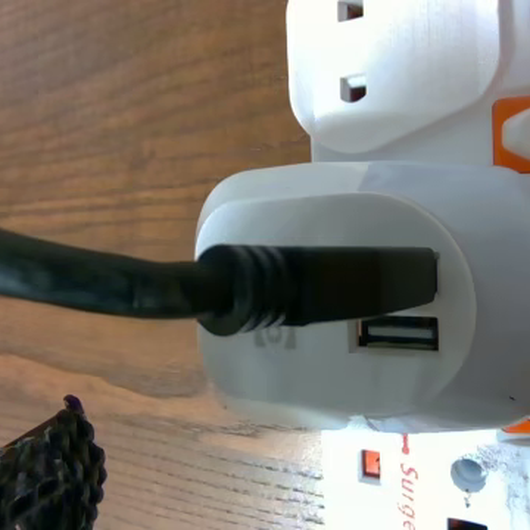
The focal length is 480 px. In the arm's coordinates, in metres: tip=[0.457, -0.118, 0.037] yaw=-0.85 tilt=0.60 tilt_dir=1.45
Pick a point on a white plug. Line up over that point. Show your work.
White plug: pixel (309, 376)
Spot straight below the gripper: (315, 438)
Error right in the picture ≈ 0.004 m
Error up in the picture ≈ 0.015 m
Picture right, in the arm's axes = (cos(yaw), sin(yaw)) = (cos(-0.85), sin(-0.85)) = (0.660, -0.751)
Picture up, in the arm's axes = (-sin(yaw), cos(yaw)) = (0.751, 0.660)
Move = error right × picture right + error up × picture up = 0.004 × (0.660, -0.751) + 0.015 × (0.751, 0.660) = (0.014, 0.007) m
New position = tip + move = (0.457, -0.118) + (0.014, 0.007) = (0.471, -0.111) m
Distance to move = √(0.014² + 0.007²) = 0.016 m
Lined up before the move (within 0.02 m)? 0.016 < 0.02, so yes
